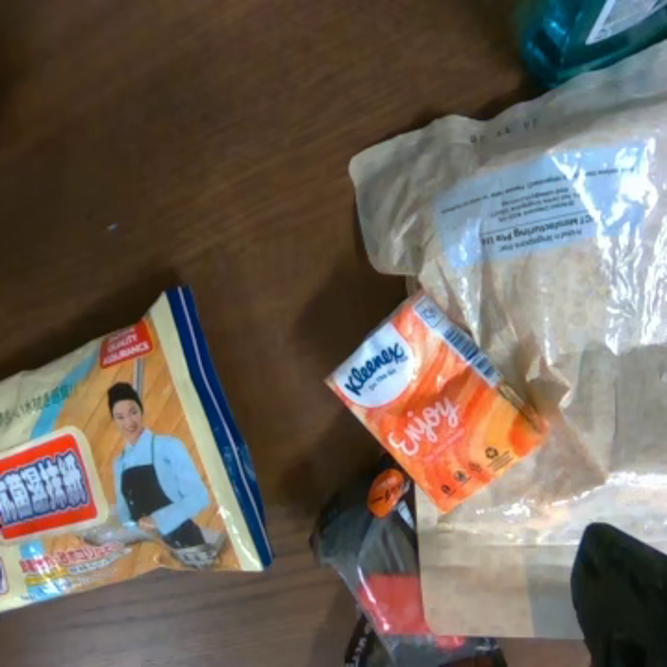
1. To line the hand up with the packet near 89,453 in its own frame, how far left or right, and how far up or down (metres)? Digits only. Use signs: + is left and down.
[+0.095, +0.104]
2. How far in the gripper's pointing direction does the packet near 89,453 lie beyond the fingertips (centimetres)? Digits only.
16.9
